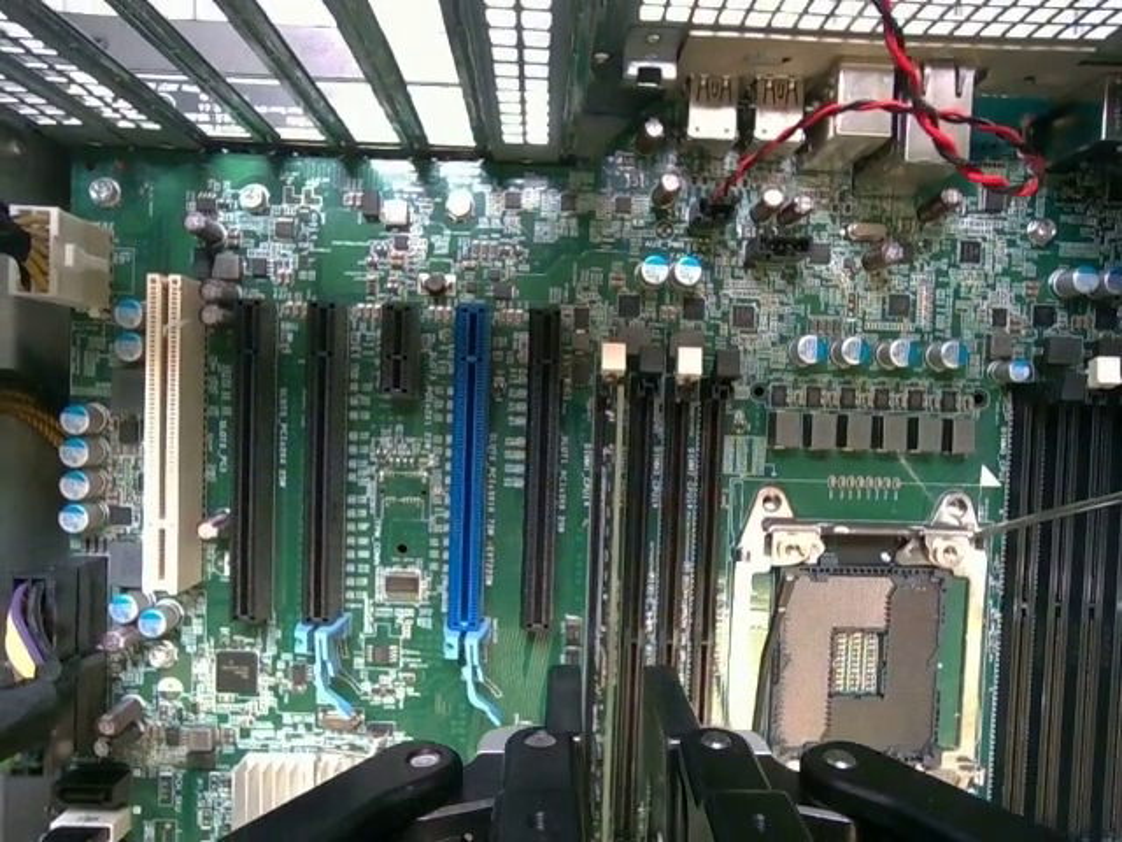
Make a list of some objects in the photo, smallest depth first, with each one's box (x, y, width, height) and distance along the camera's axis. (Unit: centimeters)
1. white power connector: [0, 205, 112, 105], 17.7 cm
2. green motherboard: [72, 151, 1041, 691], 19.8 cm

